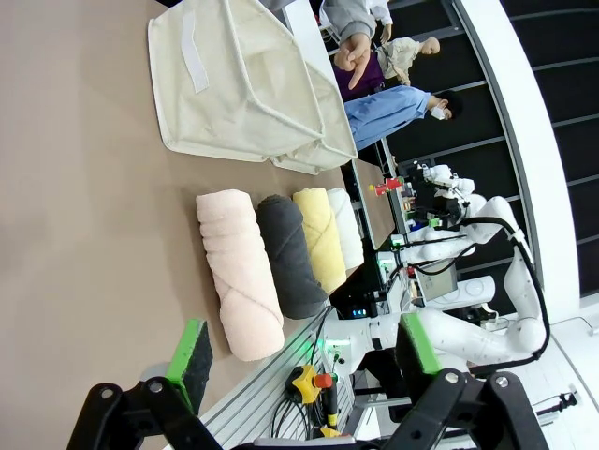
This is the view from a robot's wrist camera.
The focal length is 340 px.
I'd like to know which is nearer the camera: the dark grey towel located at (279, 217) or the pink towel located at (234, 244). Should be the pink towel.
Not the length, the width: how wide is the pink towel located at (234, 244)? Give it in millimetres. 74 millimetres
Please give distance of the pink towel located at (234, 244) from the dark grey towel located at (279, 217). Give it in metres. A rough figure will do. 0.15 metres
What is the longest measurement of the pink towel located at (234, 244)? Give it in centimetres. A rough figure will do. About 21 centimetres.
